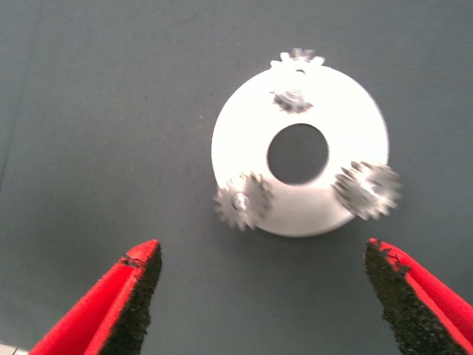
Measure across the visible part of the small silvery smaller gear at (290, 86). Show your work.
Physical size ≈ 4.7 cm
Opposite edges: (284, 110), (300, 50)
Apparent size = sqrt((300 - 284)^2 + (110 - 50)^2) = 62 px
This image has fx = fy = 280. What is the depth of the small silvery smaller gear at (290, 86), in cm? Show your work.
Distance from the camera = focal length * physical size / apparent size = 280 * 4.7 / 62 = 21.2 cm
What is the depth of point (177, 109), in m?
0.23
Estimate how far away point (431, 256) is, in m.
0.25
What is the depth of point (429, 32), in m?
0.21
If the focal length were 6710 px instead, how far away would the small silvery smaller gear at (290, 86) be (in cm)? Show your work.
Distance from the camera = focal length * physical size / apparent size = 6710 * 4.7 / 62 = 508.7 cm
